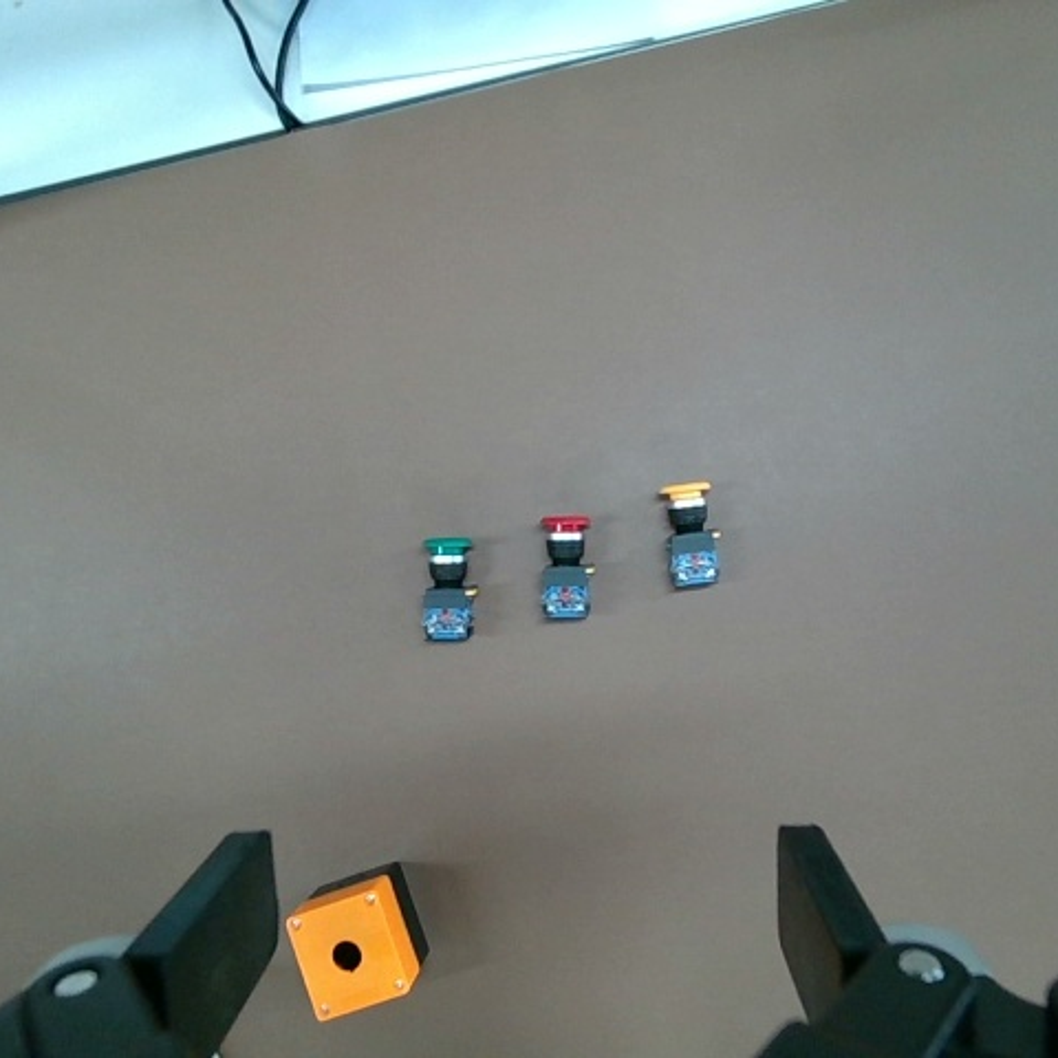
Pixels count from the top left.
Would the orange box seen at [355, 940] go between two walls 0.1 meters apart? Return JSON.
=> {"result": true}
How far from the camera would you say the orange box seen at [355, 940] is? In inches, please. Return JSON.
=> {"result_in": 24.0}
